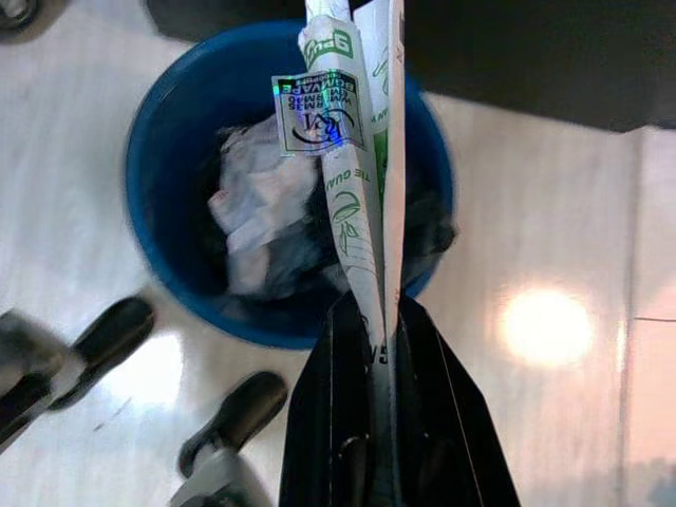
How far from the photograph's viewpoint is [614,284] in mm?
727

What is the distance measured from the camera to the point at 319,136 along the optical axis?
0.378ft

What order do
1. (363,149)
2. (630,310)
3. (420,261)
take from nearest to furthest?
1. (363,149)
2. (420,261)
3. (630,310)

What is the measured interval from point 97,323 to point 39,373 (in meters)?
0.230

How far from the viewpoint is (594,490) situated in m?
0.703

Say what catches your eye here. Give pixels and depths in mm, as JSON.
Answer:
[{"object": "flat white-and-green wrapper", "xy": [355, 180], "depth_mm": 102}]

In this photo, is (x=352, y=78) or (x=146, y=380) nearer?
(x=352, y=78)

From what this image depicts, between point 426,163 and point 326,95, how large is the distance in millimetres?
308

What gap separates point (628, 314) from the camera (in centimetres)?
72.9

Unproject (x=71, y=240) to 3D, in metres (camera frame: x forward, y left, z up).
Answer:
(0.597, 0.375, 0.011)

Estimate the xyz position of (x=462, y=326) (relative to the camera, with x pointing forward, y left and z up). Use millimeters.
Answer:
(680, -198, -125)

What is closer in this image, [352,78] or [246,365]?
[352,78]

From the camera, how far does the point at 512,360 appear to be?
2.267ft

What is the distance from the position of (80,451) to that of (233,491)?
367 mm

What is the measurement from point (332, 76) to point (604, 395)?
2.636 feet

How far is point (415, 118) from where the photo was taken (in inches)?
16.15

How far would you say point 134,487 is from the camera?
594 mm

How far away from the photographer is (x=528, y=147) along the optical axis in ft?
2.321
